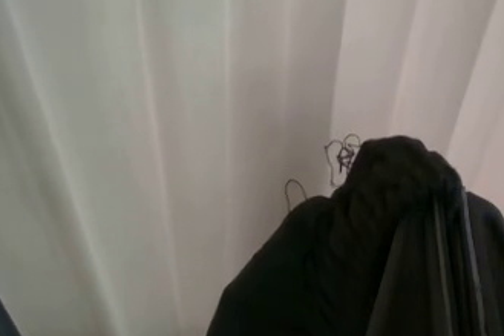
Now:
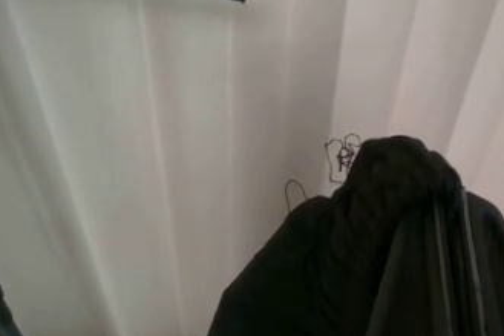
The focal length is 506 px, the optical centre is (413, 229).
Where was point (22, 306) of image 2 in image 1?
[14, 288]
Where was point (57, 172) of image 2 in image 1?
[51, 148]
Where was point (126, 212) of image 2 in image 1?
[122, 193]
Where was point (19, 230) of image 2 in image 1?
[11, 209]
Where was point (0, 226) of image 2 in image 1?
out of view
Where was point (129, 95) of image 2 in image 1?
[127, 71]
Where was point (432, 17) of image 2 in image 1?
out of view
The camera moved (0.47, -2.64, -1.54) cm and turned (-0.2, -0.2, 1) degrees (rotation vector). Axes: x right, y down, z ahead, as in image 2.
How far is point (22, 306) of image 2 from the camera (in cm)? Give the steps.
In image 1: (14, 288)
Lens distortion: too large to triangulate
Estimated depth ≈ 96.8 cm
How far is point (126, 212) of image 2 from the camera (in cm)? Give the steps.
In image 1: (122, 193)
Lens distortion: small
With the camera's turn undone = (122, 193) rotated by (0.2, 0.2, -1) degrees = (124, 196)
Parallax in y = 196 − 212 = -16 px
Pixels from centre = 196 − 229 = -33 px
Depth = (focal length × move down − pixels from centre × move ahead) / parallax = (506 × (-2.64) − (-33) × (-1.54)) / (-16) = (-1335.84 − 50.82) / (-16) = -1386.66 / (-16) = 86.7 cm
